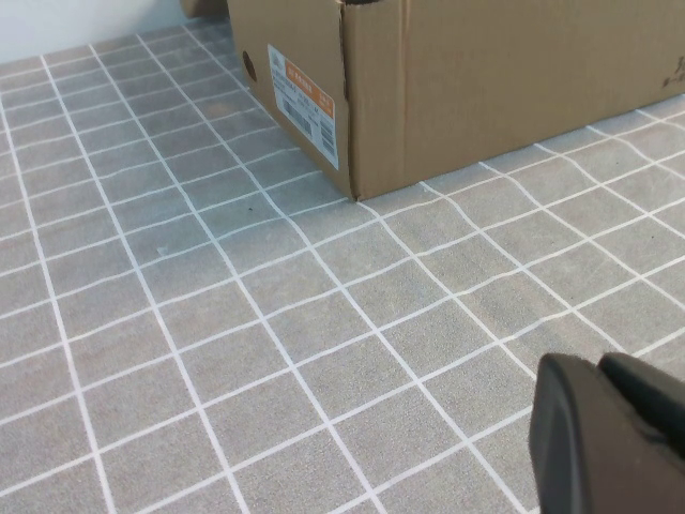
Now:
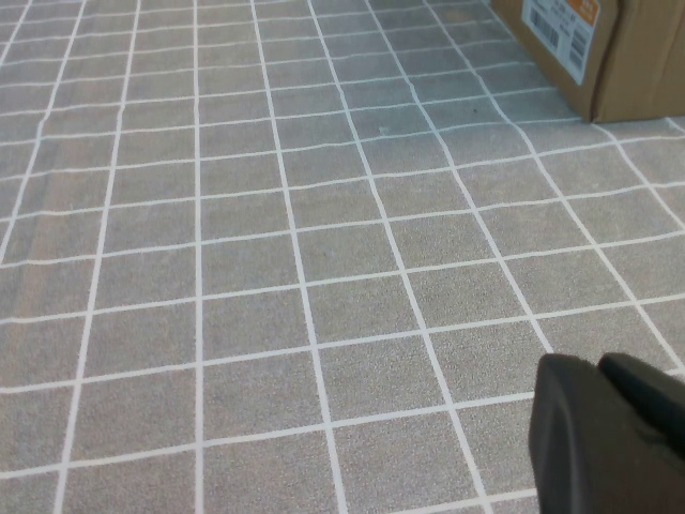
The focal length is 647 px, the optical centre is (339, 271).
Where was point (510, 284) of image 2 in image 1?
[304, 393]
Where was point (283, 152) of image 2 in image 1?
[58, 299]
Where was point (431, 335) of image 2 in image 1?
[236, 474]
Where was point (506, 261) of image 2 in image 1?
[299, 368]
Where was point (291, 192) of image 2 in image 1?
[72, 344]
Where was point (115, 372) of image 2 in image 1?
out of view
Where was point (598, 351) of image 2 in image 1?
[392, 444]
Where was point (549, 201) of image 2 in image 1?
[330, 293]
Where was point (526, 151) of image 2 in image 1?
[301, 244]
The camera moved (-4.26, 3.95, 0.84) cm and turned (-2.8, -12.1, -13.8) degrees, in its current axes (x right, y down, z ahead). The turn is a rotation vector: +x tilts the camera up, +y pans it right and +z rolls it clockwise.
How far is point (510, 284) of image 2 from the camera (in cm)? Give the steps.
Match in image 1: (304, 393)
Lens distortion: small
With the camera's turn undone = (304, 393) rotated by (2.8, 12.1, 13.8) degrees = (415, 366)
Shift in x = 415 - 510 = -95 px
Pixels from centre = 415 - 339 = 76 px
Depth = (focal length * move right - pixels from centre * move ahead) / shift = (647 * (-4.26) - 76 * 0.84) / (-95) = (-2756.22 - 63.84) / (-95) = -2820.06 / (-95) = 29.7 cm
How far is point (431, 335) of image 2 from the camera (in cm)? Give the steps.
Match in image 1: (236, 474)
Lens distortion: small
With the camera's turn undone = (236, 474) rotated by (2.8, 12.1, 13.8) degrees = (332, 423)
Shift in x = 332 - 431 = -99 px
Pixels from centre = 332 - 339 = -7 px
Depth = (focal length * move right - pixels from centre * move ahead) / shift = (647 * (-4.26) - (-7) * 0.84) / (-99) = (-2756.22 - (-5.88)) / (-99) = -2750.34 / (-99) = 27.8 cm
